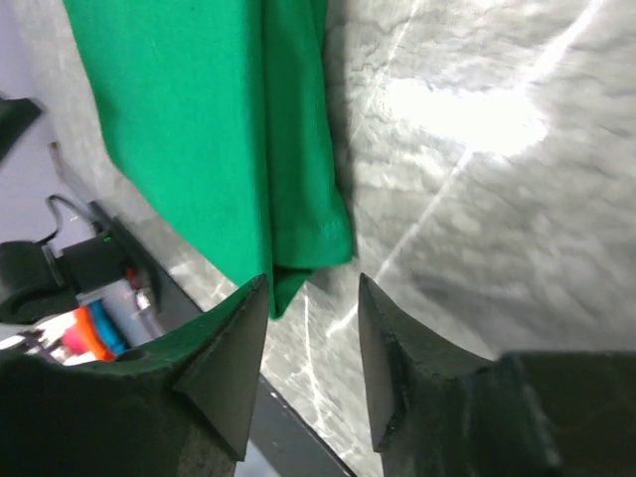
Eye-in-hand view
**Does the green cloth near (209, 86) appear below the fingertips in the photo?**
No.

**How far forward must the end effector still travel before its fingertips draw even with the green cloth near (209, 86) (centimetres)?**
6.5 cm ahead.

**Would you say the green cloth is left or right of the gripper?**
I'd say left.

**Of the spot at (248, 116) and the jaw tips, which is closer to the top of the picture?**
The spot at (248, 116) is nearer the top of the picture than the jaw tips.

